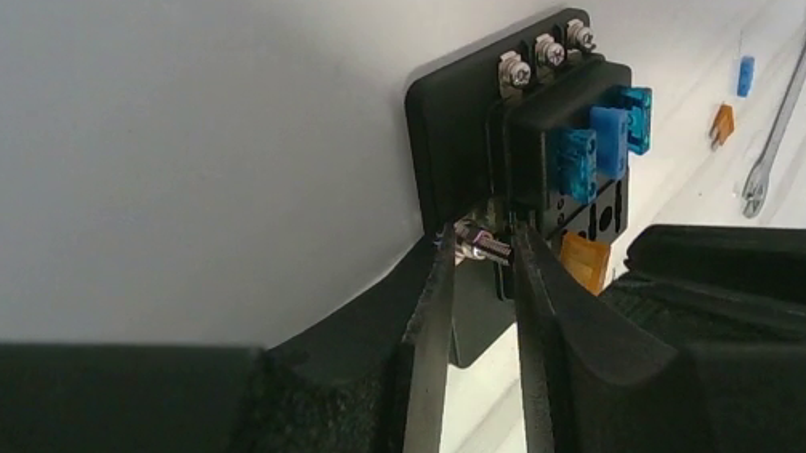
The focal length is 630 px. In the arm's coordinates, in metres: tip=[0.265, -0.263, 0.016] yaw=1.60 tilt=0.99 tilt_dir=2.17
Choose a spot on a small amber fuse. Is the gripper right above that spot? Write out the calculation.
Small amber fuse: pixel (596, 255)
Spot straight below the gripper: (456, 233)
Offset right in the picture ≈ 0.032 m
Offset up in the picture ≈ -0.014 m
Picture right, in the arm's axes = (cos(yaw), sin(yaw)) = (cos(1.60), sin(1.60)) = (-0.029, 1.000)
Picture up, in the arm's axes = (-sin(yaw), cos(yaw)) = (-1.000, -0.029)
Move = offset right · picture right + offset up · picture up = 0.032 · (-0.029, 1.000) + (-0.014) · (-1.000, -0.029) = (0.013, 0.032) m
Goal = tip + move = (0.265, -0.263) + (0.013, 0.032) = (0.278, -0.231) m
Distance to move = √(0.013² + 0.032²) = 0.035 m
Lined up (within 0.02 m)? 0.035 ≥ 0.02, so no
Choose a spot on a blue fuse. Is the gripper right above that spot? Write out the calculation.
Blue fuse: pixel (609, 122)
Spot straight below the gripper: (456, 233)
Offset right in the picture ≈ 0.034 m
Offset up in the picture ≈ 0.023 m
Picture right, in the arm's axes = (cos(yaw), sin(yaw)) = (cos(1.60), sin(1.60)) = (-0.029, 1.000)
Picture up, in the arm's axes = (-sin(yaw), cos(yaw)) = (-1.000, -0.029)
Move = offset right · picture right + offset up · picture up = 0.034 · (-0.029, 1.000) + 0.023 · (-1.000, -0.029) = (-0.024, 0.033) m
Goal = tip + move = (0.265, -0.263) + (-0.024, 0.033) = (0.241, -0.230) m
Distance to move = √((-0.024)² + 0.033²) = 0.041 m
Lined up (within 0.02 m)? 0.041 ≥ 0.02, so no
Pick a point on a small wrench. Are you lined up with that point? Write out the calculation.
Small wrench: pixel (757, 186)
Spot straight below the gripper: (456, 233)
Offset right in the picture ≈ 0.289 m
Offset up in the picture ≈ -0.099 m, after correcting for the viewing angle (in raw pixels, the point is above the landing spot)
Picture right, in the arm's axes = (cos(yaw), sin(yaw)) = (cos(1.60), sin(1.60)) = (-0.029, 1.000)
Picture up, in the arm's axes = (-sin(yaw), cos(yaw)) = (-1.000, -0.029)
Move = offset right · picture right + offset up · picture up = 0.289 · (-0.029, 1.000) + (-0.099) · (-1.000, -0.029) = (0.091, 0.292) m
Goal = tip + move = (0.265, -0.263) + (0.091, 0.292) = (0.356, 0.029) m
Distance to move = √(0.091² + 0.292²) = 0.306 m
Lined up (within 0.02 m)? 0.306 ≥ 0.02, so no
